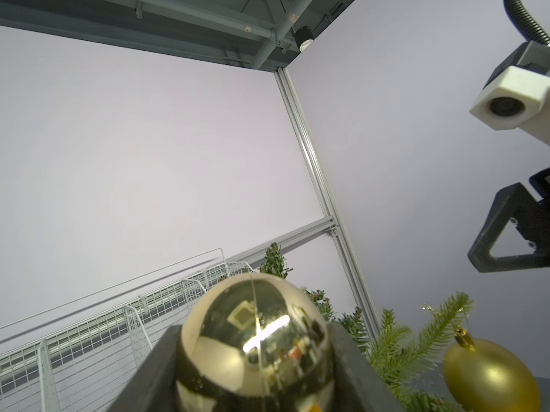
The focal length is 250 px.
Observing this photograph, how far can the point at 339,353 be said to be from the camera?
0.263 ft

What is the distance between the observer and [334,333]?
0.294 ft

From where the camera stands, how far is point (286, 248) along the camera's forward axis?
73.2 cm

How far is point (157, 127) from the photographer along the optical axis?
550 millimetres

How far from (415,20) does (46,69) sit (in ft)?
2.705

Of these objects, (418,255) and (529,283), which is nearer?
(529,283)

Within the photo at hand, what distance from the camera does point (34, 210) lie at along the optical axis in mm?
373

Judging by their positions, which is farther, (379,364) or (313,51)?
(313,51)

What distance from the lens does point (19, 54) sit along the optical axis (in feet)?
1.344

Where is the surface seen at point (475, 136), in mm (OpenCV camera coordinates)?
(435, -145, 595)

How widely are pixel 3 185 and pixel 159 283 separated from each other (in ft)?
0.968

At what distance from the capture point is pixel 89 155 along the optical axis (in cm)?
44.4

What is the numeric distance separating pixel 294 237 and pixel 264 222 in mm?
104

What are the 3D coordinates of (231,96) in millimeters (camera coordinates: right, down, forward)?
(-133, -309, 731)

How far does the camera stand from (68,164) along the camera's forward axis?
0.418m

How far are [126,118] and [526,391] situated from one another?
66.6cm

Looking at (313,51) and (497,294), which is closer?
(497,294)

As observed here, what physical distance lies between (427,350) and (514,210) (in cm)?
12.9

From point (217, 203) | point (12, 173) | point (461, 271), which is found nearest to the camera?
point (12, 173)

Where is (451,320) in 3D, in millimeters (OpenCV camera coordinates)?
(143, 88, 225)

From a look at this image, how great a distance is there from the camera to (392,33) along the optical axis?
0.671 m

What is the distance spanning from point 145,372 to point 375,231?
0.798 metres

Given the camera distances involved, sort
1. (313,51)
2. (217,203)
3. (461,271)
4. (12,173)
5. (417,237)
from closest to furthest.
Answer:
(12,173) < (217,203) < (461,271) < (417,237) < (313,51)
